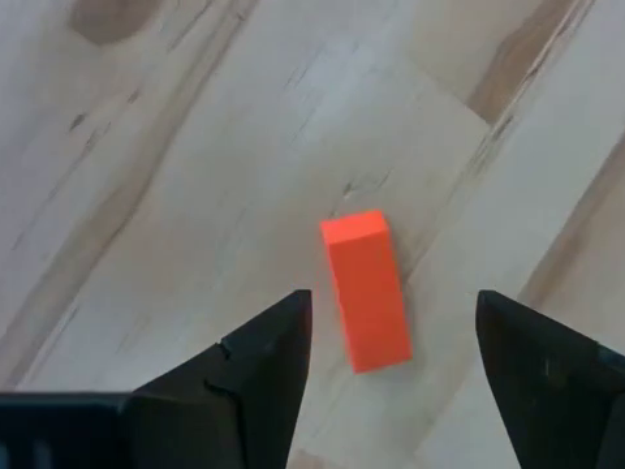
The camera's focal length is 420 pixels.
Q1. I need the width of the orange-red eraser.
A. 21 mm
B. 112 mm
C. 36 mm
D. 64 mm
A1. A

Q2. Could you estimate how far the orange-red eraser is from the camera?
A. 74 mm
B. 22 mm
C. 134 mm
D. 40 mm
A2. C

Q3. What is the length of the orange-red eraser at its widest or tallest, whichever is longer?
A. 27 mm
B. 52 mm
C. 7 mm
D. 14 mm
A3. B

